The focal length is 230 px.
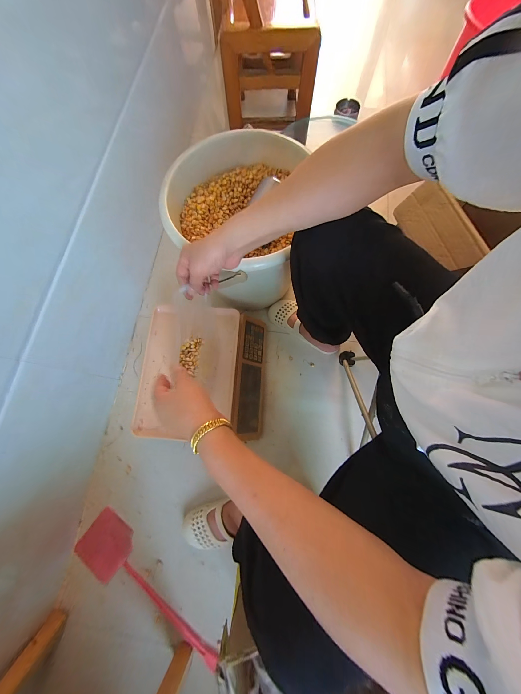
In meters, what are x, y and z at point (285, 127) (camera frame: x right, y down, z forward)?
(0.083, -0.740, 0.781)

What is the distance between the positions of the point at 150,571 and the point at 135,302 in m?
0.730

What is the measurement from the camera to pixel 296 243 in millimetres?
346

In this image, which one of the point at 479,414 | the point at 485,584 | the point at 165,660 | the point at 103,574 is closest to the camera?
the point at 485,584

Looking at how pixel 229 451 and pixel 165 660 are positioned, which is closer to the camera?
pixel 229 451

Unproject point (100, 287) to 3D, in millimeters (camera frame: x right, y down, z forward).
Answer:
(-434, -161, 619)

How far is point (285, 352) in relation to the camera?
2.340ft

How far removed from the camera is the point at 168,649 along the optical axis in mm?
531

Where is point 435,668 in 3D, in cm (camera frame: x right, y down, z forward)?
(10.3, 19.0, 13.9)

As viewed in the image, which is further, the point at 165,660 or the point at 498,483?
the point at 165,660

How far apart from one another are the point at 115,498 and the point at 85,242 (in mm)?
657

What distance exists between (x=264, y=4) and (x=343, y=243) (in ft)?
3.117

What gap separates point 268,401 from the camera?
68.2 cm

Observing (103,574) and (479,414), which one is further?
(103,574)

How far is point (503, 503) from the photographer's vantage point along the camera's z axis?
16.2cm

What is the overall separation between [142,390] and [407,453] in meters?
0.555

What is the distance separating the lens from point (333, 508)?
22.7cm

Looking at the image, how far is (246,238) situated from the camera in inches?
12.61

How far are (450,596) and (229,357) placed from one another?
0.504 m

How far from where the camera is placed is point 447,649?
0.139m

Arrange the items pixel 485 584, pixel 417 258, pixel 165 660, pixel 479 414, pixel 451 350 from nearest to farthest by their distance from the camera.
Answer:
pixel 485 584 → pixel 479 414 → pixel 451 350 → pixel 417 258 → pixel 165 660

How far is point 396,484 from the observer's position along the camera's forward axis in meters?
0.295

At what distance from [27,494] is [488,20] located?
1.788 metres
